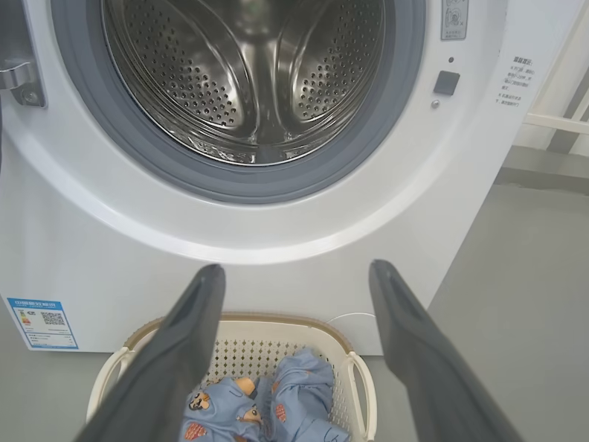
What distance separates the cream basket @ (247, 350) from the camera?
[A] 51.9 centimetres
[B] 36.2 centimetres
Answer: [A]
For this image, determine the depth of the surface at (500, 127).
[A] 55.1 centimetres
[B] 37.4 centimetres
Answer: [B]
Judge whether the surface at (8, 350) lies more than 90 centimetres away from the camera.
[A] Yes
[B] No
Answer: [B]
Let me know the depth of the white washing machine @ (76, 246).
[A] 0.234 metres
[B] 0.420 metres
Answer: [B]
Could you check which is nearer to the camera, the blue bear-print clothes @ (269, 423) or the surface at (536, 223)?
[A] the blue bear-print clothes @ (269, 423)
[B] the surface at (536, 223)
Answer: [A]
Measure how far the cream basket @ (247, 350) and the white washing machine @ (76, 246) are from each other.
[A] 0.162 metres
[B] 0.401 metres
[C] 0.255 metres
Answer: [C]
